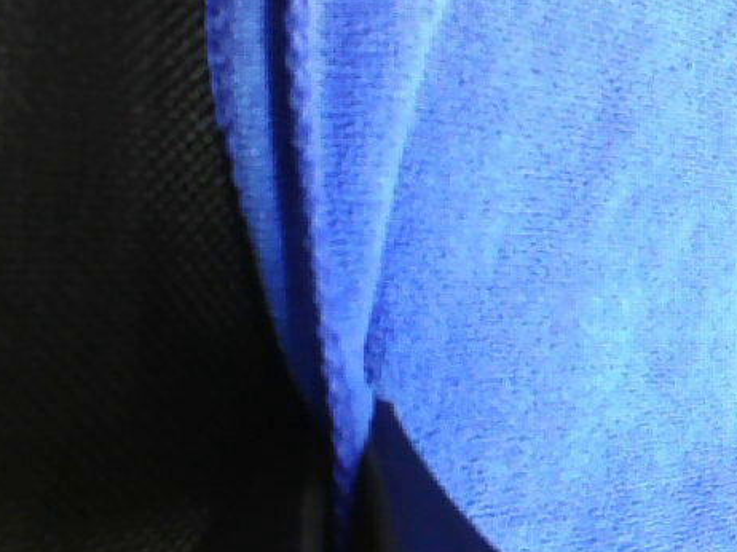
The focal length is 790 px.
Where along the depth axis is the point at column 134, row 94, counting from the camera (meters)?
I'd estimate 0.09 m.
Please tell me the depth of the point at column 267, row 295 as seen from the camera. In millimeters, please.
106 mm, roughly.
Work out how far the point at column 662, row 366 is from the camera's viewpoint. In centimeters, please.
The camera is 16 cm from the point at column 662, row 366.
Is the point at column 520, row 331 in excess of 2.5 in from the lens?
Yes
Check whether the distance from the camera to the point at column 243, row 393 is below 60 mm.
No
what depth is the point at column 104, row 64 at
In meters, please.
Roughly 0.09 m.
